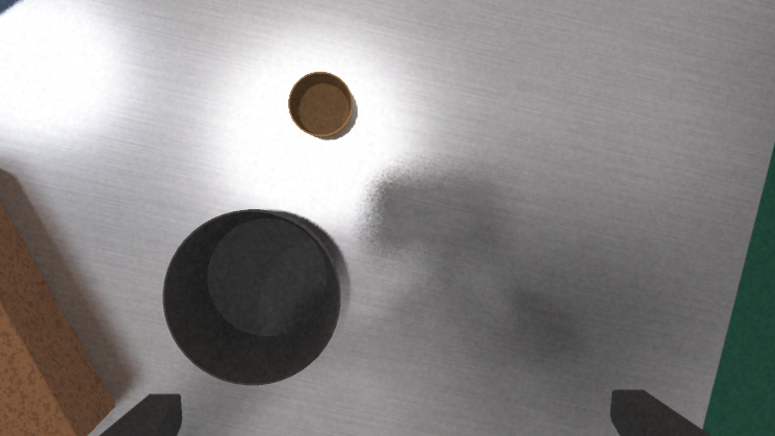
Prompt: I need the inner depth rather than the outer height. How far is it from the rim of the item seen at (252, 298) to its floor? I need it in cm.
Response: 7.1

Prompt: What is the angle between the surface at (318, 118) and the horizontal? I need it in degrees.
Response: 0

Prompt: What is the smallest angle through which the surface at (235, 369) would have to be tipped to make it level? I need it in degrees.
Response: 84

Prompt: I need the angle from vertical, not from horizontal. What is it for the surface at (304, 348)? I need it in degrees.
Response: 8

